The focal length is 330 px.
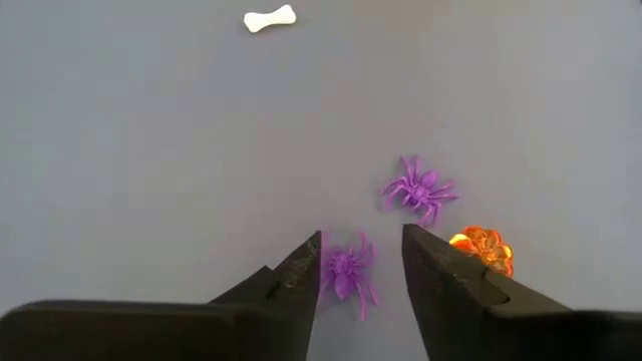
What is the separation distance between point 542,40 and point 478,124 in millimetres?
80

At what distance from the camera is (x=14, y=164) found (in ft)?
0.390

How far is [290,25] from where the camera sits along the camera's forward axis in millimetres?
164

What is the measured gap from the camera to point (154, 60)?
0.145 m

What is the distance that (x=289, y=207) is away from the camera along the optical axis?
0.125 metres

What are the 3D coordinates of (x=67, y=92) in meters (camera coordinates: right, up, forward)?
(-0.106, 0.038, 0.133)

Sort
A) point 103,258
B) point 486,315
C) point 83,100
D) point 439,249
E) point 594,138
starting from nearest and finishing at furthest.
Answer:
point 486,315 → point 439,249 → point 103,258 → point 83,100 → point 594,138

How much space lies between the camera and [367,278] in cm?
11.8

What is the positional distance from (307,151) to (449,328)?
85 mm

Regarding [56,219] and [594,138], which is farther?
[594,138]

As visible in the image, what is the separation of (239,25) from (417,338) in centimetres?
15.9

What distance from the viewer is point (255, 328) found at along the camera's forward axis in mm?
38

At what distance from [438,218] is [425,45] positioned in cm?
9.5

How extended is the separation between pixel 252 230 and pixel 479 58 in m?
0.146

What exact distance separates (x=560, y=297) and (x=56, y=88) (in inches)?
8.63

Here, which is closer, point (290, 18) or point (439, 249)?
point (439, 249)

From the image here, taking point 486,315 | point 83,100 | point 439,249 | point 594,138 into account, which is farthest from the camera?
point 594,138

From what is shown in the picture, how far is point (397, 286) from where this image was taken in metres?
0.118

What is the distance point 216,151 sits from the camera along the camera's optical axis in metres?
0.131

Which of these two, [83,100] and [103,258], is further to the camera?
[83,100]

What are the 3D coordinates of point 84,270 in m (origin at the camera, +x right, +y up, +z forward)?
(-0.080, -0.029, 0.108)

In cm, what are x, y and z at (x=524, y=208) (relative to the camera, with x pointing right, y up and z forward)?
(8.6, -1.0, 13.8)

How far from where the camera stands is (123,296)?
4.17 inches
